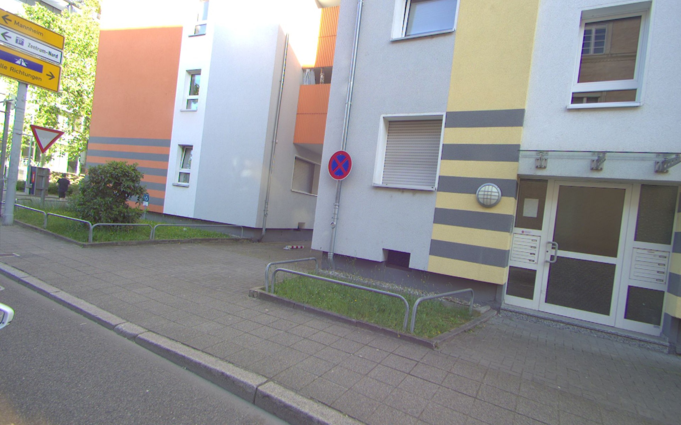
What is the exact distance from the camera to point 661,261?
5074 millimetres

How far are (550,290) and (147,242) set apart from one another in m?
9.08

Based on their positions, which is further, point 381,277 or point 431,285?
point 381,277

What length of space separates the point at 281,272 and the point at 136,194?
4.98m

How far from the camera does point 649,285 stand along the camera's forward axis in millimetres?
5120

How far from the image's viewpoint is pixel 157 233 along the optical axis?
9899mm

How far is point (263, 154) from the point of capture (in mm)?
11808

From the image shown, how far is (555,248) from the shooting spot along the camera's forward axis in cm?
570

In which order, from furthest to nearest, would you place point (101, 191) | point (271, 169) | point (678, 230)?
point (271, 169), point (101, 191), point (678, 230)

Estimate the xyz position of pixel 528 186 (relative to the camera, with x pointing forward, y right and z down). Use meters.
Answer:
(5.96, 3.18, -0.58)

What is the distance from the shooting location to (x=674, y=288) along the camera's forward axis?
485cm

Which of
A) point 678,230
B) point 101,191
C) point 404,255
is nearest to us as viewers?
point 678,230

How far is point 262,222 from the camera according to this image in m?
12.1

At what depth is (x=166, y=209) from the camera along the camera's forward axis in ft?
45.1

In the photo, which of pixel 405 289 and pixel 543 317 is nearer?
pixel 543 317

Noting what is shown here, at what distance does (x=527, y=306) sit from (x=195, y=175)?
38.2 ft

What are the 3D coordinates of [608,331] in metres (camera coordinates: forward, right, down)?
(5.11, 3.89, 1.54)

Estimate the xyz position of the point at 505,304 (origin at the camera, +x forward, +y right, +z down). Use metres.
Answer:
(6.03, 2.82, 1.36)

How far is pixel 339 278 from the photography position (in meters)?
6.82

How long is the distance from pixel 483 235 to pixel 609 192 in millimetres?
2773

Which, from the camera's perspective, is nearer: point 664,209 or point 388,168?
point 664,209

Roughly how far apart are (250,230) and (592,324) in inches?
389

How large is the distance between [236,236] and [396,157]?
7.29 metres
